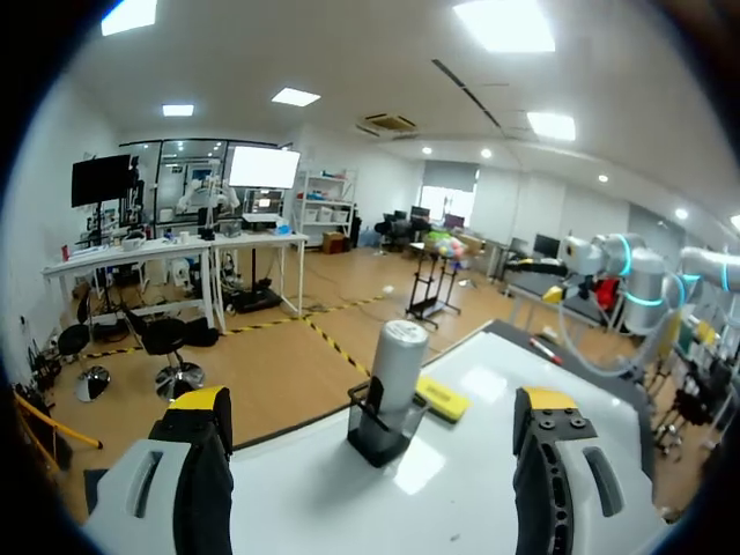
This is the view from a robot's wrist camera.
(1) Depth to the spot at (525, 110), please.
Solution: Approximately 193.5 cm.
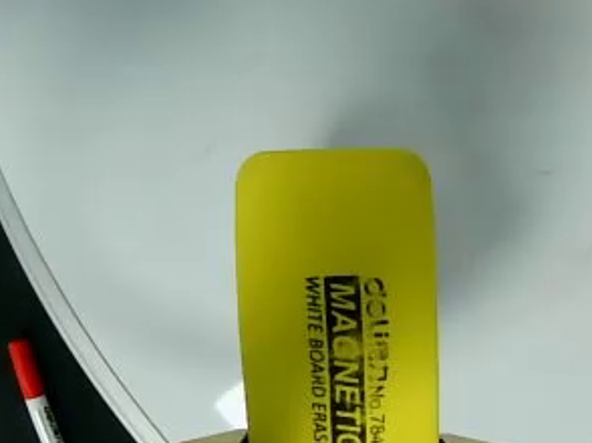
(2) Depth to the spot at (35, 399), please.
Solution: Approximately 21.4 cm.
